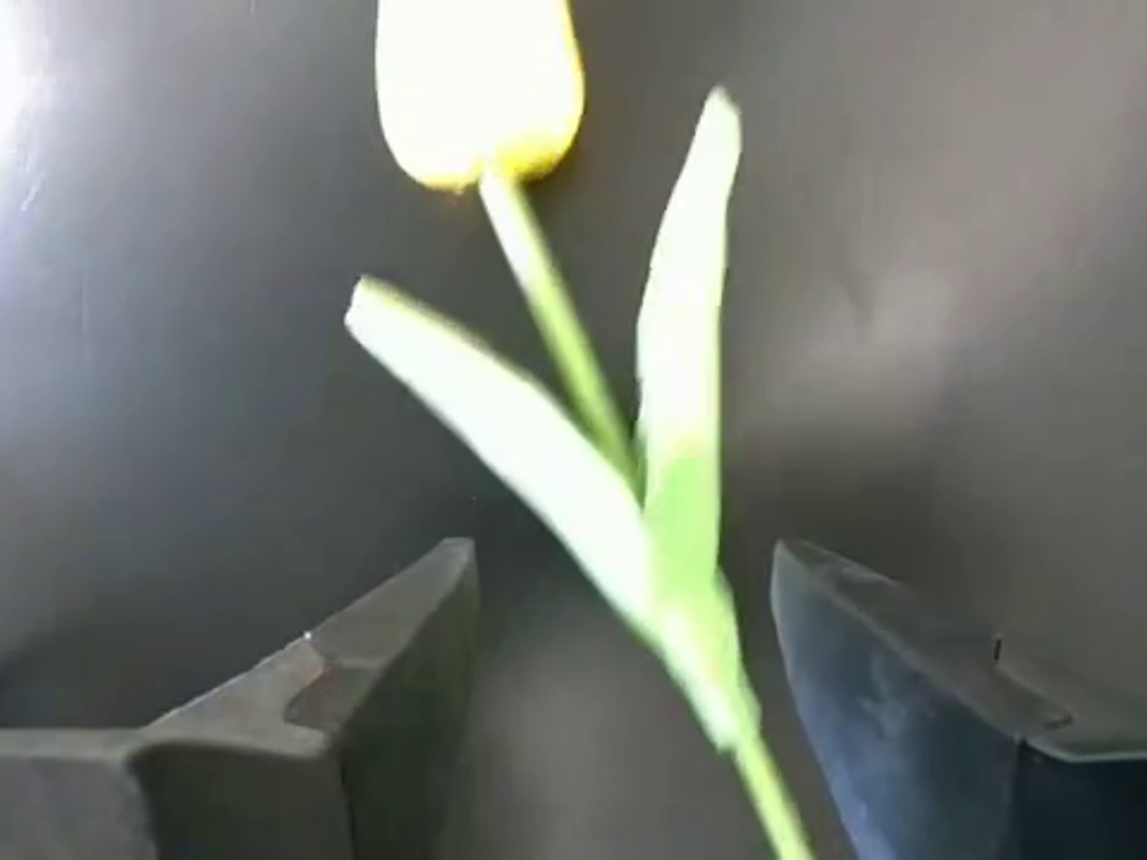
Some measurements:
Quick check: how far is the leaf @ (474, 390) from the yellow tulip @ (481, 70)?
Answer:
5.2 cm
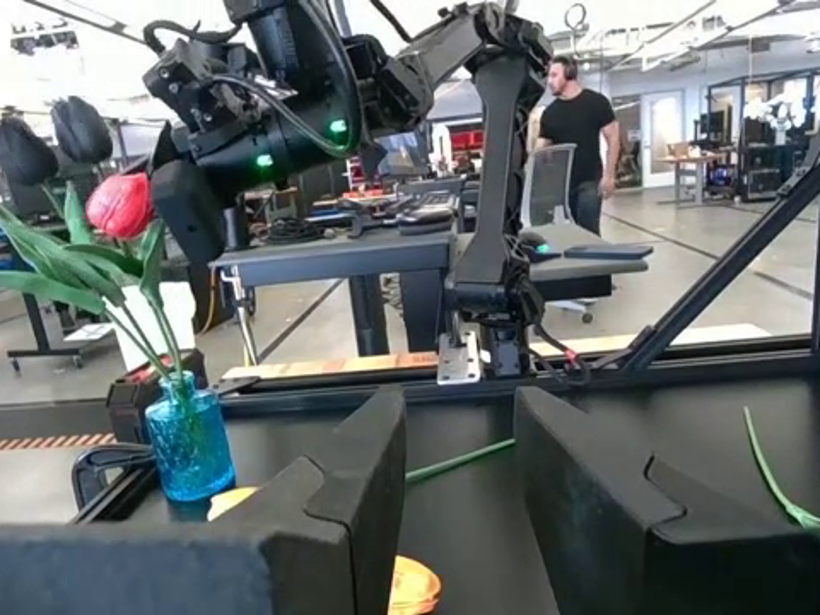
Quick check: how far is the green leaf @ (28, 282) from the blue vase @ (185, 419)?
Answer:
15.8 cm
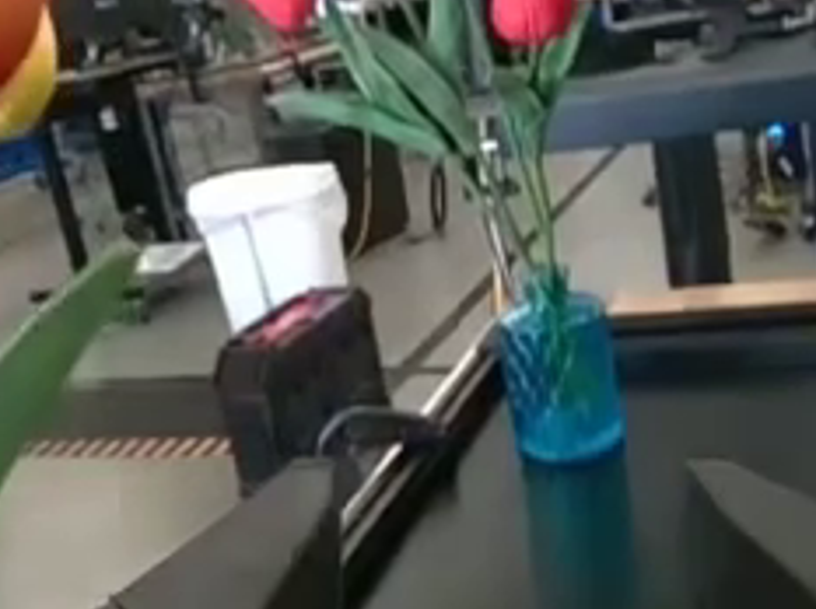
Quick check: how far is the red tulip @ (530, 12) from the green leaf @ (415, 138)?
Answer:
14.4 cm
